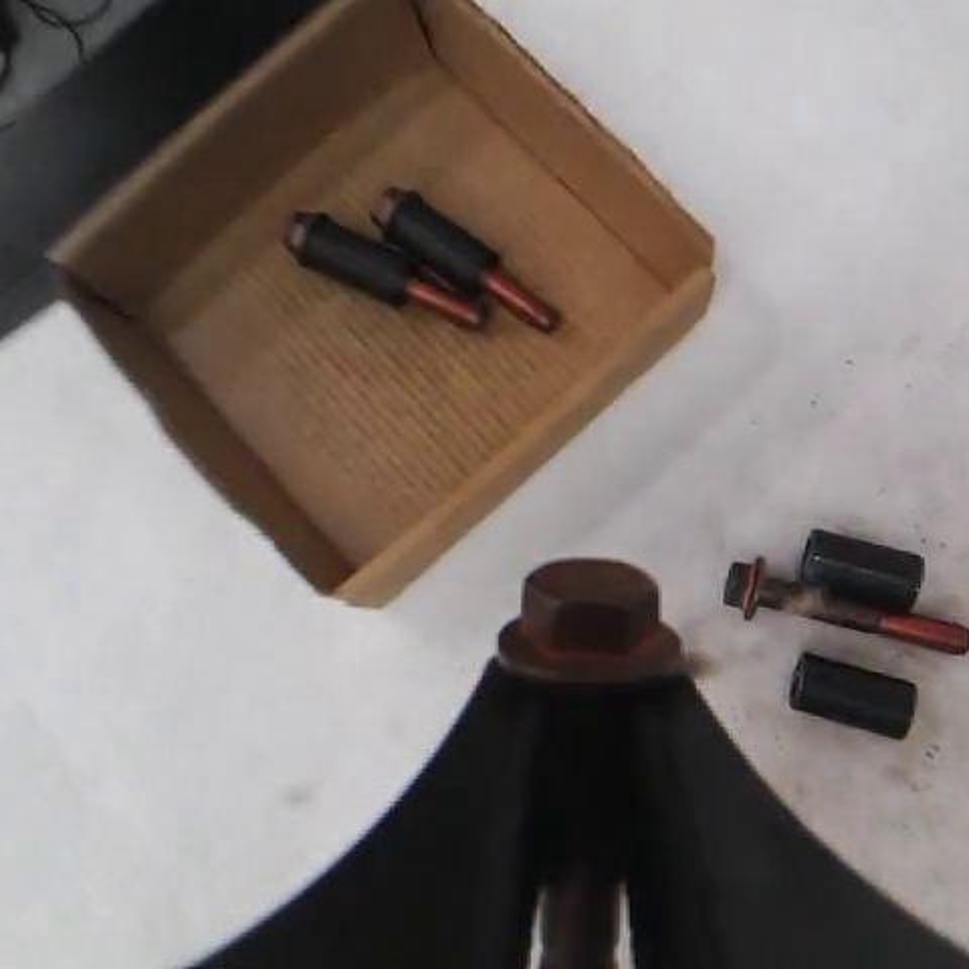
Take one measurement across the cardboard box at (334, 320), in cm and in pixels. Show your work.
Real size ≈ 18.1 cm
Opposite edges: (186, 455), (576, 101)
Size in the image = √((576 - 186)² + (455 - 101)²) = 527 px
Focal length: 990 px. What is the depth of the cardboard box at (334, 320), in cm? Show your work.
Depth = focal length × real size / size in the image = 990 × 18.1 / 527 = 34.0 cm
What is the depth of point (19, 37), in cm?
135.1
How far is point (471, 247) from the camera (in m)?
0.378
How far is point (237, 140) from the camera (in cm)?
37.7
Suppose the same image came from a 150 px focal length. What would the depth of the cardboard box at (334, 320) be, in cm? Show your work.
Depth = focal length × real size / size in the image = 150 × 18.1 / 527 = 5.2 cm
